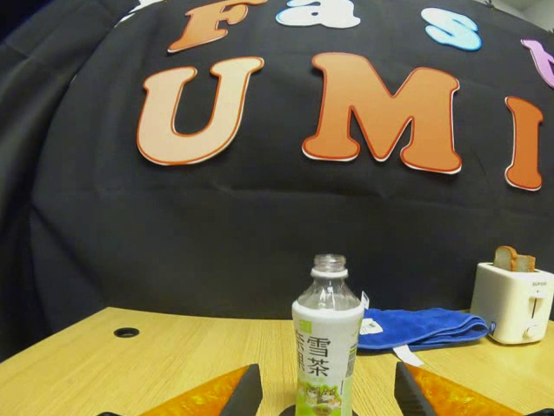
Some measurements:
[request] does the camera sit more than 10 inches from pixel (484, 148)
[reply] Yep.
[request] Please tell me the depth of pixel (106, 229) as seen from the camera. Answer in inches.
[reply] 23.2 inches.
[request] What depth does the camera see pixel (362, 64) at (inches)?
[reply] 22.2 inches.
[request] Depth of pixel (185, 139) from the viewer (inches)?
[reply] 23.3 inches.
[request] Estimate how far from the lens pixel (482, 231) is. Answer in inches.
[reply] 20.6 inches.
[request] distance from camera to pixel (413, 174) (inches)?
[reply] 21.2 inches.
